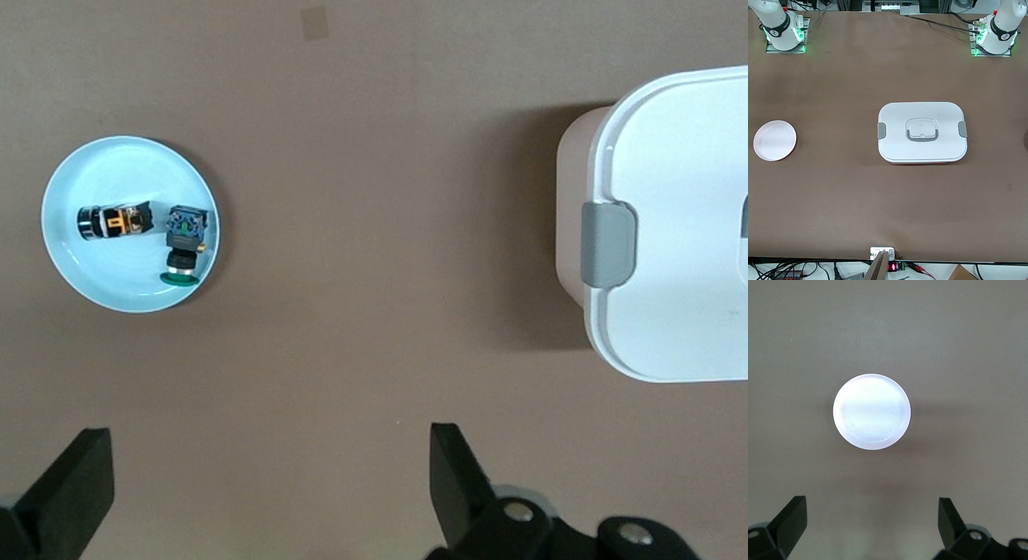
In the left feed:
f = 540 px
### Along the line the hand is pointing, how far ahead of the fingertips does the orange switch at <113, 220> lie?
0.369 meters

### Along the line the hand is pointing, how far ahead of the fingertips does the white lidded box at <678, 261> lie?
0.233 meters

### Along the line the hand is pointing, how far ahead of the fingertips does the green-capped switch at <181, 249> lie?
0.379 meters

### Relative to the gripper, how far over to the left or right is the orange switch at <113, 220>?
Left: 0.182 meters

### Looking at the gripper, is the green-capped switch at <181, 249> off to its left or its right?
Left

### In the wrist cam view, is the green-capped switch at <181, 249> up or down from where the gripper points, and by how much?
Up: 0.012 meters

### If the gripper were to line up with the white lidded box at <678, 261>, would it shift left or right?
Right

